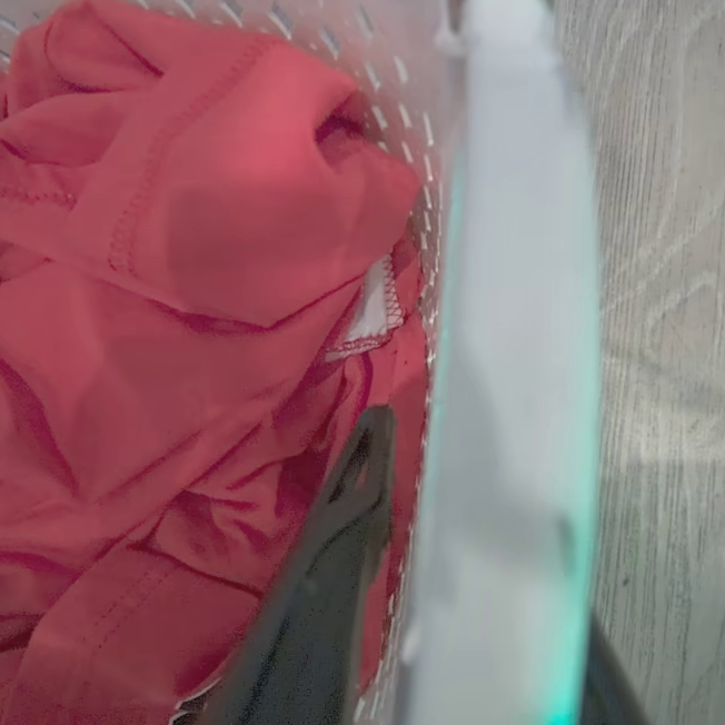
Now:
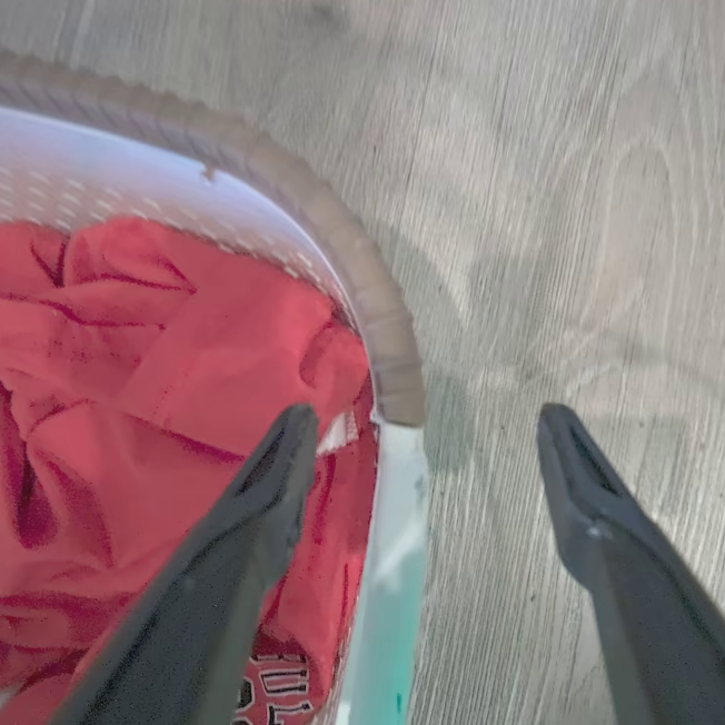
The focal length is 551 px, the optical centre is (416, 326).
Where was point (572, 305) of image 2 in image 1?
[645, 214]
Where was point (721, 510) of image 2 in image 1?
out of view
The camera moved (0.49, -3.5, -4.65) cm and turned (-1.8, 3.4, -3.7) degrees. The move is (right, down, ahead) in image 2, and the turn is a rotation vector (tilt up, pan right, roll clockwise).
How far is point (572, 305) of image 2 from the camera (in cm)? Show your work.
In image 1: (645, 214)
Lens distortion: small
Corrected for the turn = (645, 214) rotated by (1.8, -3.4, 3.7) degrees = (616, 212)
Shift in y = 212 - 305 = -93 px
Pixels from centre = 212 - 326 = -114 px
Depth = (focal length * move down - pixels from centre * move ahead) / shift = (551 * (-3.5) - (-114) * (-4.65)) / (-93) = (-1928.5 - 530.1) / (-93) = -2458.6 / (-93) = 26.4 cm
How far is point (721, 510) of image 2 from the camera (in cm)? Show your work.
In image 1: out of view, so can't triangulate
Depth ~ 25.8 cm
